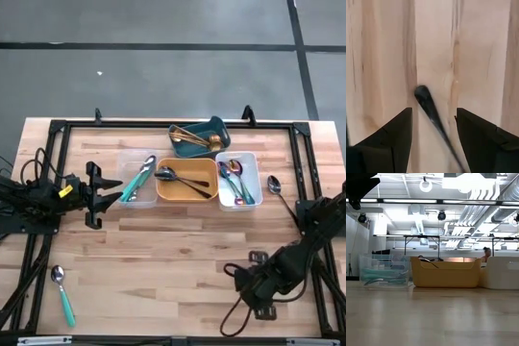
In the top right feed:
The depth of the dark slim utensil at pixel (423, 96) is 17.0cm.
The TCP must translate sideways to align with the dark slim utensil at pixel (423, 96), by 0.9cm to the left.
